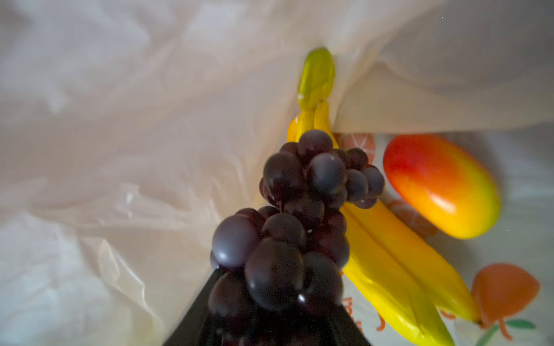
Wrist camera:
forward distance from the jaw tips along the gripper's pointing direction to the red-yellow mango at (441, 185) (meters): 0.051
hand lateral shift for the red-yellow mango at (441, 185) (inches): 4.7 to the right
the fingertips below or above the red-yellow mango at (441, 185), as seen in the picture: below
